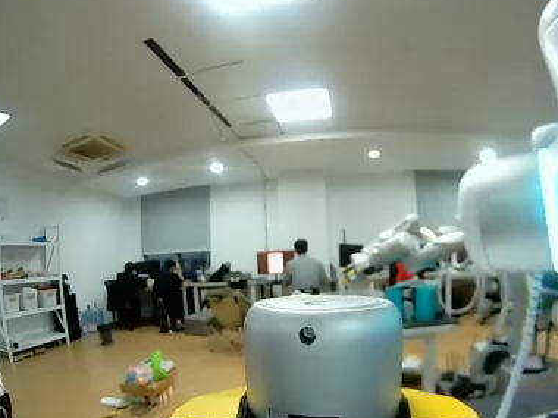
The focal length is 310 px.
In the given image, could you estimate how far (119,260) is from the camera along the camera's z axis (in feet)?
17.13

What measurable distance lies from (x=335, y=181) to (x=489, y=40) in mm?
3384

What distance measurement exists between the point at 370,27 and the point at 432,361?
7.032 ft

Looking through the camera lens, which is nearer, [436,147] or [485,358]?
[485,358]

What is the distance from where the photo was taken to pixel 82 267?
4.38 meters

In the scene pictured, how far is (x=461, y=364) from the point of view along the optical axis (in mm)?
2120

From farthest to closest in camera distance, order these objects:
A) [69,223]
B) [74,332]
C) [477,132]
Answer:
[69,223] → [74,332] → [477,132]

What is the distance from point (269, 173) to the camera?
5.11 meters

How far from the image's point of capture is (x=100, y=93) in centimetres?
239.0

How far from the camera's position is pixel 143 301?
491.9 centimetres

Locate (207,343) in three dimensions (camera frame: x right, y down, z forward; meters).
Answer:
(-0.978, 1.705, 3.709)

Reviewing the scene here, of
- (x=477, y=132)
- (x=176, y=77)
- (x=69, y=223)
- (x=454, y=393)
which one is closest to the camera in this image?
(x=454, y=393)

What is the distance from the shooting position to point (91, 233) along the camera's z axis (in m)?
4.67

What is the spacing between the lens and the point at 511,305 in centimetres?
155.4

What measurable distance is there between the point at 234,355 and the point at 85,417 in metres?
1.87

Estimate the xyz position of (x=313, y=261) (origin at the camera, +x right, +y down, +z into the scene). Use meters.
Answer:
(0.417, 0.643, 3.736)

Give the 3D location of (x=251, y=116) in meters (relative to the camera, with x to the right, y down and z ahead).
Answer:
(-0.321, -1.027, 3.347)

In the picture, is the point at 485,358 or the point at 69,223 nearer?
the point at 485,358

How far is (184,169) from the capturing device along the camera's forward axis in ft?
15.28

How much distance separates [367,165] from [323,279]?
2071mm

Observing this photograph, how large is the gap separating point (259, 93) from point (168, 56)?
1.01 m

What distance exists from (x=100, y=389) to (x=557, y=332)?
485.5 centimetres
